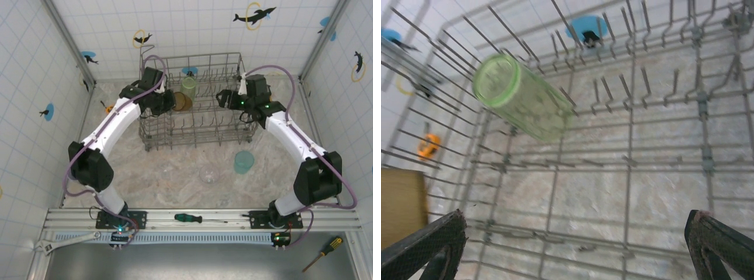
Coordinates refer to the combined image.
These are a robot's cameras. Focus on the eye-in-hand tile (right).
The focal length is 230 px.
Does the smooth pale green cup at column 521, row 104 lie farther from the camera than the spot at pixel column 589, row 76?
no
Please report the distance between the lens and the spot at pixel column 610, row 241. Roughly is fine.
~29 cm
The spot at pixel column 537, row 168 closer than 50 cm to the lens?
yes
